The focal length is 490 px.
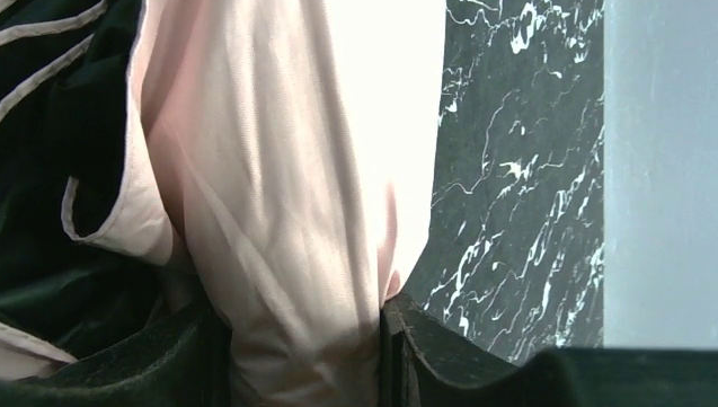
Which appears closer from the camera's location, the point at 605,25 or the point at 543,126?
the point at 543,126

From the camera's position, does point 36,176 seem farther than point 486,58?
No

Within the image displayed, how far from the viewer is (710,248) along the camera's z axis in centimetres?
51.0

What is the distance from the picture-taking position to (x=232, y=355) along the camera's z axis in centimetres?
10.3

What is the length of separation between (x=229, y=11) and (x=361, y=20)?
0.080ft

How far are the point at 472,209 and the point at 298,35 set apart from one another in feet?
0.70

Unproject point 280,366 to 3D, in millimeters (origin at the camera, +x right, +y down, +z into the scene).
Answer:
(-17, 34, 101)

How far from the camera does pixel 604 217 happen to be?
542mm

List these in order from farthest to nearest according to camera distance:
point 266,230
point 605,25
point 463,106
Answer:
point 605,25, point 463,106, point 266,230

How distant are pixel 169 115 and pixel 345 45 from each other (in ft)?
0.11

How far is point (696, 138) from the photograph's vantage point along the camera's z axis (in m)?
0.47

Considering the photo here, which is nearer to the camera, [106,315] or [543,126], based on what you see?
[106,315]

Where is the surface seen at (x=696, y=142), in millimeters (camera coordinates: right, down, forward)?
(314, -56, 472)

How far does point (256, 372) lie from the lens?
10.2cm

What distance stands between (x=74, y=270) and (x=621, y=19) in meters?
0.50

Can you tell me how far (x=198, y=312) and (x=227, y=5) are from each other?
0.06m

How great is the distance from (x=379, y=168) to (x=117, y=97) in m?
0.06

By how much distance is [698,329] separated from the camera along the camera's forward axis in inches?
22.06

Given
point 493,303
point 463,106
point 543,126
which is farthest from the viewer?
point 543,126

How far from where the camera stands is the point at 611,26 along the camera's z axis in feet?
1.52

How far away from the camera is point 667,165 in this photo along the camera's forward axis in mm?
497

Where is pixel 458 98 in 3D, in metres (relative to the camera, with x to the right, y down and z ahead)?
(0.050, -0.054, 0.256)

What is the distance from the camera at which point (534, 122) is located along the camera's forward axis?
34.4cm
